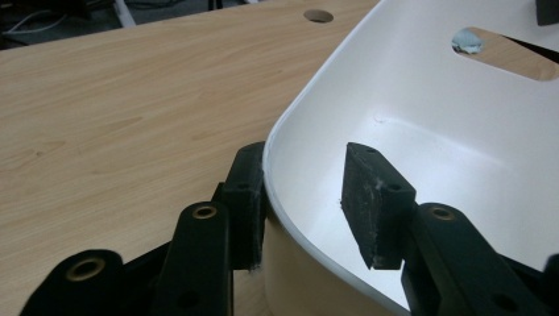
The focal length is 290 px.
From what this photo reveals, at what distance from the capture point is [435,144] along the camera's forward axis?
271 millimetres

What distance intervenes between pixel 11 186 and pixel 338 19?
469mm

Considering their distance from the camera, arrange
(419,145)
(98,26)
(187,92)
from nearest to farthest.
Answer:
(419,145) < (187,92) < (98,26)

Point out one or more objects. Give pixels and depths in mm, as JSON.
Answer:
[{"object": "slot-shaped handle cutout", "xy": [505, 54], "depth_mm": 427}]

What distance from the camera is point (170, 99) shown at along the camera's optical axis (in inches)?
12.53

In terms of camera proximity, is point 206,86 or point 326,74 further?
point 206,86

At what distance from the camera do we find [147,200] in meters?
0.237

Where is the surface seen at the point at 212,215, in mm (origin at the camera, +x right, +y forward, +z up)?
(-16, 68, -14)

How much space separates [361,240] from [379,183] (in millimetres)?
21

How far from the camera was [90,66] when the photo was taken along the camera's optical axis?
13.64 inches

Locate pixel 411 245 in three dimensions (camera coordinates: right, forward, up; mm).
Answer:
(33, 70, -21)

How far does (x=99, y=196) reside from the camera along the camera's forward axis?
0.236 metres

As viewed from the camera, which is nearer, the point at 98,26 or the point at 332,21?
the point at 332,21

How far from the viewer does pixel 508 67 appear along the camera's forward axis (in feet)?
1.323

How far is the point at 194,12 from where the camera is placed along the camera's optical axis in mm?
1712

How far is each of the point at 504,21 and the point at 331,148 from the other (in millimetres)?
165

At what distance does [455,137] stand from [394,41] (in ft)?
0.361

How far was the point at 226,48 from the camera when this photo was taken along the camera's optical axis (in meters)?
0.391
